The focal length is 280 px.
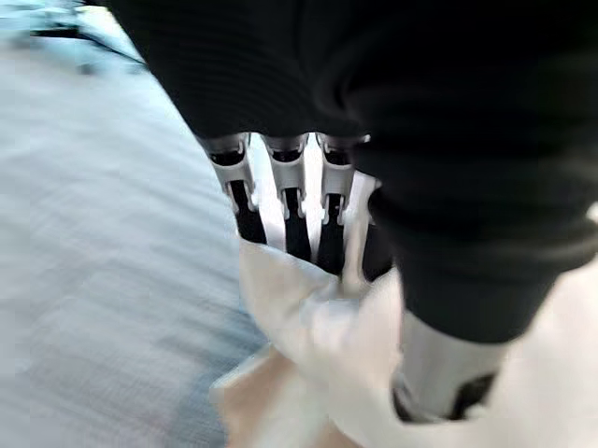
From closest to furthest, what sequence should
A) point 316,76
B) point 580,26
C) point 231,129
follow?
point 580,26 < point 316,76 < point 231,129

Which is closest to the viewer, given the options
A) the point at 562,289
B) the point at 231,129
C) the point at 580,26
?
the point at 580,26

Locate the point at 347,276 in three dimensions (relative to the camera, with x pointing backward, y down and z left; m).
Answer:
(-0.155, 0.024, -0.022)

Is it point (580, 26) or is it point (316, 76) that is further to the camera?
point (316, 76)

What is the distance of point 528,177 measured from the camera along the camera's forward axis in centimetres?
4.9

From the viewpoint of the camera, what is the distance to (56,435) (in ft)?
0.449

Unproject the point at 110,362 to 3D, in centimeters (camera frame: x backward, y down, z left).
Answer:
(-16.7, 7.7, 11.6)

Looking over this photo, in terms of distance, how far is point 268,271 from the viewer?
0.503ft

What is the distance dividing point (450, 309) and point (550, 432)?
0.100 m

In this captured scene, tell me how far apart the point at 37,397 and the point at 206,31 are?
0.193 metres

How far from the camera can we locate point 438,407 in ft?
0.286

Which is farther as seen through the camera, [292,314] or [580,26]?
[292,314]

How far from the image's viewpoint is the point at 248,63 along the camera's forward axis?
0.068 metres

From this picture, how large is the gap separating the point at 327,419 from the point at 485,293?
121 mm

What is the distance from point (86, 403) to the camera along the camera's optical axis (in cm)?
15.0

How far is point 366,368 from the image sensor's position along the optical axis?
114 mm

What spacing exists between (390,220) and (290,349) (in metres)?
0.102

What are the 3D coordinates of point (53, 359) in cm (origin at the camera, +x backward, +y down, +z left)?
(-15.7, 7.1, 14.2)

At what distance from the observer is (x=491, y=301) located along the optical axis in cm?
6.3

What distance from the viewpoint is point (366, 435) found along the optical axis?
11.7cm

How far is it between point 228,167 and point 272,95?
0.223ft

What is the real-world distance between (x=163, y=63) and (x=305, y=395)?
0.155 metres

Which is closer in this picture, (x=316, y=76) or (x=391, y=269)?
(x=316, y=76)
